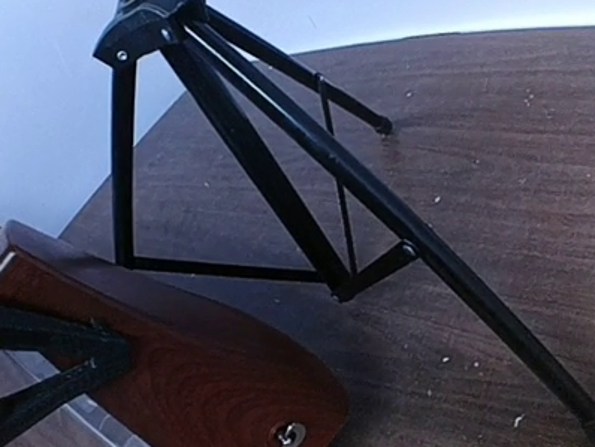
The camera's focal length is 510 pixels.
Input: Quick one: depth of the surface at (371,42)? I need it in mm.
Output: About 684 millimeters.
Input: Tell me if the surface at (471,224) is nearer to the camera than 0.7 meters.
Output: yes
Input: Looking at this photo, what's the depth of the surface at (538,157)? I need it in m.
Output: That's 0.395 meters.
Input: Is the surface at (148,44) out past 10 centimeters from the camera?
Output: yes
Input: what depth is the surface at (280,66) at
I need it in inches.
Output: Roughly 13.4 inches.
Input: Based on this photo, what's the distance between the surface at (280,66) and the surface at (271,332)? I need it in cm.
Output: Roughly 18.1 centimeters in a straight line.
